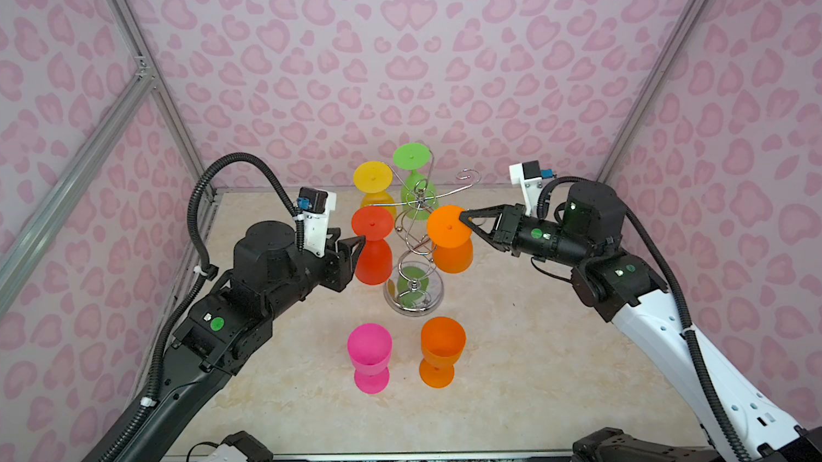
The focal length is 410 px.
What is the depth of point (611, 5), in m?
0.87
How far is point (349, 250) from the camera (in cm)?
58.4
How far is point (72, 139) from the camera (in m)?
0.77
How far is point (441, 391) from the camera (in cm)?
85.9
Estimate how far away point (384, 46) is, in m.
0.94
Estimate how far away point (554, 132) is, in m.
1.12
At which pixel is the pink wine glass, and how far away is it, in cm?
(369, 345), 82.7 cm
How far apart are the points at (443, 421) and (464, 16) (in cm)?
85.6
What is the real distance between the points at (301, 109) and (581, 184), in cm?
73.7
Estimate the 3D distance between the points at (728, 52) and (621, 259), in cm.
60.4
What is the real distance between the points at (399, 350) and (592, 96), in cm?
79.1
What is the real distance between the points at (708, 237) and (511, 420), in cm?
57.4
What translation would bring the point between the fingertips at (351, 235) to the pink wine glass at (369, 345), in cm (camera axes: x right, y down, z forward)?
2.4, 22.8, 16.3
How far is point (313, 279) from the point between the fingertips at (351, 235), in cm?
13.1
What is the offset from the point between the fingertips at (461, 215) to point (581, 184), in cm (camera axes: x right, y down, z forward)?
13.8, -4.0, -12.6
